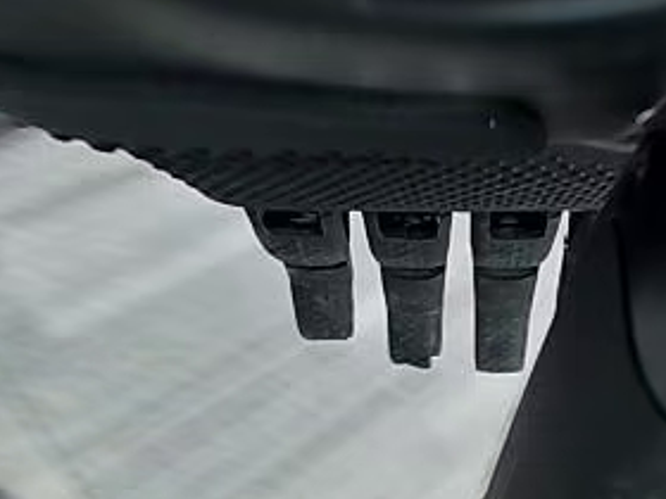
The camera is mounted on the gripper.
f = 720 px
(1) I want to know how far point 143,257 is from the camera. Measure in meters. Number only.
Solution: 0.639
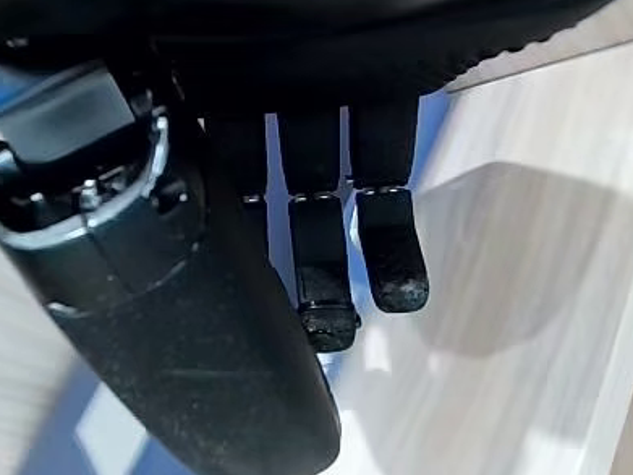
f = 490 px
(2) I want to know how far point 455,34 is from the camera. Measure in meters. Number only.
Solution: 0.064
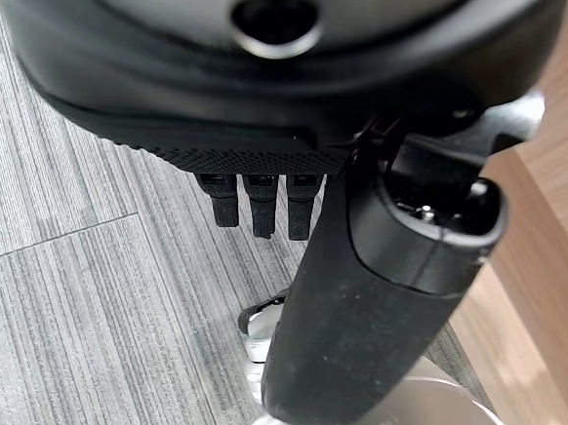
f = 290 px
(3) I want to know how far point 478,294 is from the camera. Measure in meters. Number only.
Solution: 0.591
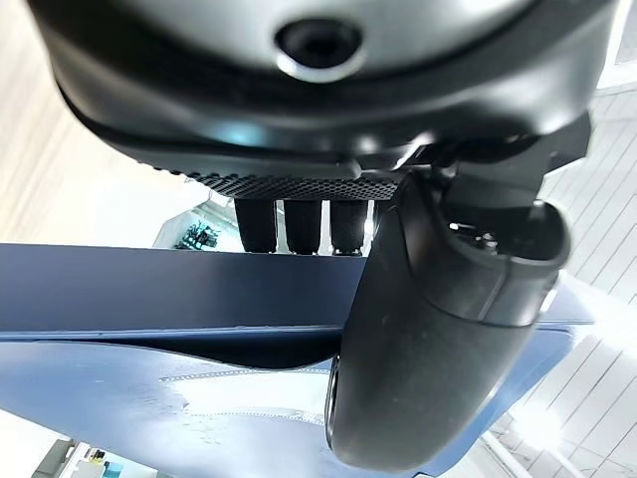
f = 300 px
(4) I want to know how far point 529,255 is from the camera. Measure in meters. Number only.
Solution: 0.056
